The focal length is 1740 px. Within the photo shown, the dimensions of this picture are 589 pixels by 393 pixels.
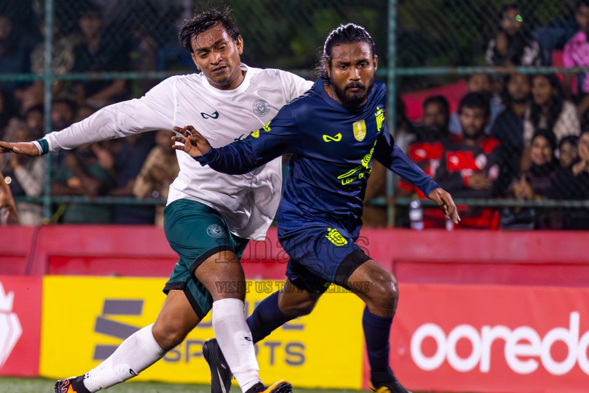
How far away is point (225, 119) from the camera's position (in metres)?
8.29

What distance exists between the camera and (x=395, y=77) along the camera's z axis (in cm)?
1350

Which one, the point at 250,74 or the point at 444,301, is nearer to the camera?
the point at 250,74

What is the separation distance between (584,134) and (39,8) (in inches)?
227

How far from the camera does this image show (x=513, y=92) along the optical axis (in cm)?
1322

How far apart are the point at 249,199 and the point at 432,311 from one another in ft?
13.7

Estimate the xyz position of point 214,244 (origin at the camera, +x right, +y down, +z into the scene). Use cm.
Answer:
(-36, 22, 781)

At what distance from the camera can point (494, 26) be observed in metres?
13.3

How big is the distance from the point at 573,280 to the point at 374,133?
16.0 feet

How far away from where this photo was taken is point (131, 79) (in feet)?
47.9

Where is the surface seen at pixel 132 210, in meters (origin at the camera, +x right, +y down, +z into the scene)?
(-1.34, 0.12, 14.40)

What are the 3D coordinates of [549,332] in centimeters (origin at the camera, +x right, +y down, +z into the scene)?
(176, 94, 1202)

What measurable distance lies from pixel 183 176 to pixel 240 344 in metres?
1.15

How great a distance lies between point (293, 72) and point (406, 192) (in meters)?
1.29

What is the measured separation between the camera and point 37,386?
12.5m

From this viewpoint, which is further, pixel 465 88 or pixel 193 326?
pixel 465 88

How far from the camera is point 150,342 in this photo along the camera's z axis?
27.0ft

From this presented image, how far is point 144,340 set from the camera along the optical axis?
8250mm

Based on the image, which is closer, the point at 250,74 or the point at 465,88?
the point at 250,74

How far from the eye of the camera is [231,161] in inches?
300

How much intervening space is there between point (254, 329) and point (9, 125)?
6797mm
